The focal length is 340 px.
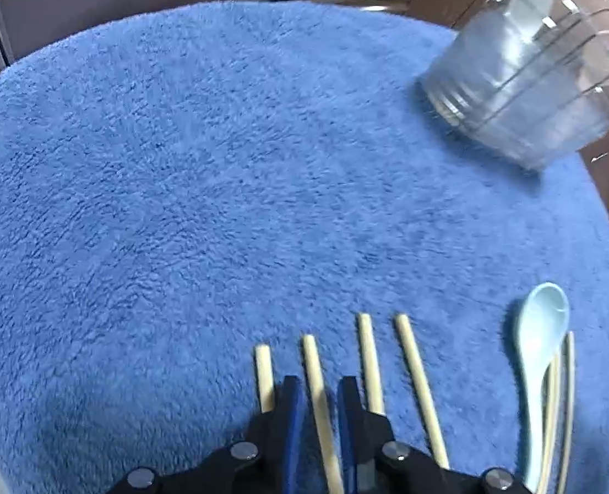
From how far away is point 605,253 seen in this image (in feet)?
0.863

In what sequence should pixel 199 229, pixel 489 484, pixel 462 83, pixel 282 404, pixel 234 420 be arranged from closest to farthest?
pixel 489 484, pixel 282 404, pixel 234 420, pixel 199 229, pixel 462 83

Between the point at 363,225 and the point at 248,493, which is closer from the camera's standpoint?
the point at 248,493

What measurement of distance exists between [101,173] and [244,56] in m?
0.112

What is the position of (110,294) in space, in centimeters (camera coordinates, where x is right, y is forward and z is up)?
(-7.8, 11.8, -1.6)

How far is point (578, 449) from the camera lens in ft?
0.526

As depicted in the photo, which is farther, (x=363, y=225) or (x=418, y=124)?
(x=418, y=124)

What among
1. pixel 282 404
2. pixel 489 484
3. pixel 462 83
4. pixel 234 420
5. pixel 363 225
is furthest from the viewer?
pixel 462 83

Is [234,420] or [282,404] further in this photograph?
[234,420]

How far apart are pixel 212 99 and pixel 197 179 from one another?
0.053m

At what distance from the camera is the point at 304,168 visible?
0.543 feet

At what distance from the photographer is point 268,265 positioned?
142mm

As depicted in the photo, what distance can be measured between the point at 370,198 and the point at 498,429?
0.147m

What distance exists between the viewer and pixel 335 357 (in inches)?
5.35

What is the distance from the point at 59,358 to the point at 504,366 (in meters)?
0.224

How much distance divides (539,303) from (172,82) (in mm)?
245

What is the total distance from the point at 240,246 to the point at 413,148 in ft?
0.411

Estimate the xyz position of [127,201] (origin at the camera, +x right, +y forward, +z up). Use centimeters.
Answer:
(-7.8, 13.4, 2.2)

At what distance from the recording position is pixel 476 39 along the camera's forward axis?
6.41 inches

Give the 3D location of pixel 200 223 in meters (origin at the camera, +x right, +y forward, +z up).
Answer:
(-0.044, 0.140, 0.011)

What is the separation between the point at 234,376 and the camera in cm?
12.2

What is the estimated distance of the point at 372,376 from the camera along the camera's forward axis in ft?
0.441

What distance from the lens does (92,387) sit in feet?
0.339
